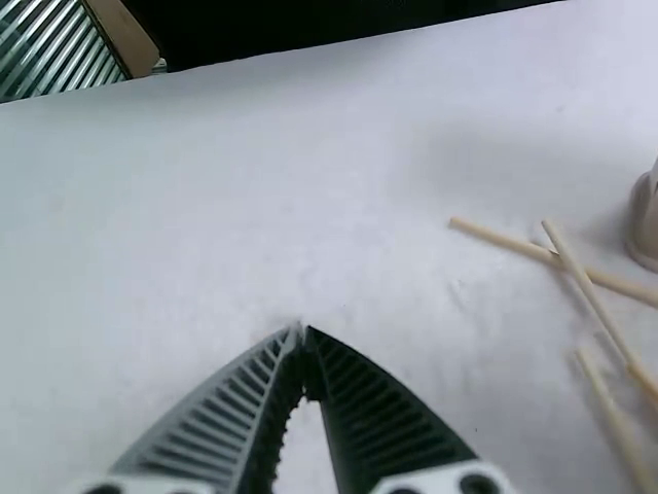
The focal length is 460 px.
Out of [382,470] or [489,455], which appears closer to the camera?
[382,470]

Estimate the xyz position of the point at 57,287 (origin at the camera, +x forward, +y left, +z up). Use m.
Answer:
(0.286, 0.168, -0.024)

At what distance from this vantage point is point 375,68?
0.39 m

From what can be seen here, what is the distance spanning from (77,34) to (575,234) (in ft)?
3.29

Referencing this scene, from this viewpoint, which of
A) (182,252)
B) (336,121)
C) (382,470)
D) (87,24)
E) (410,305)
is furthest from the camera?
(87,24)

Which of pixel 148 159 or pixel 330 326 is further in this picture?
pixel 148 159

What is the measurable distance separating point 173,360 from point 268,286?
0.201ft

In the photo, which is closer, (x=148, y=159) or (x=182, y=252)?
(x=182, y=252)

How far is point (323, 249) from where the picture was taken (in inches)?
10.47

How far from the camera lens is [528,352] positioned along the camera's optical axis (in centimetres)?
20.5

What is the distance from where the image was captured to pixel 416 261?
0.814 feet

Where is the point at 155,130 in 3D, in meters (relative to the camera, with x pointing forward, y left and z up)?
(0.388, 0.146, 0.098)

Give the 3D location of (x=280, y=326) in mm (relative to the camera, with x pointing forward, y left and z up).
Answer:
(236, 26, -40)

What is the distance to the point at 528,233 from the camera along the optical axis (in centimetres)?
24.7

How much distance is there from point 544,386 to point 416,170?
0.15m

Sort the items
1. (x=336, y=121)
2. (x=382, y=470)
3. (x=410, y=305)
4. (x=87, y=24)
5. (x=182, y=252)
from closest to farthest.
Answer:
1. (x=382, y=470)
2. (x=410, y=305)
3. (x=182, y=252)
4. (x=336, y=121)
5. (x=87, y=24)

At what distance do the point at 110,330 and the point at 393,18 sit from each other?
42.9cm

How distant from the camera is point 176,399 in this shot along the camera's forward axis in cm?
22.1

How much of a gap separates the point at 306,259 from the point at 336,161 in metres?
0.09

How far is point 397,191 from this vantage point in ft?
0.94

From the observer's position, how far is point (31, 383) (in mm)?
244

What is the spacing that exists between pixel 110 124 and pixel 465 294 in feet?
1.13

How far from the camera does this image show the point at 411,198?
280 mm
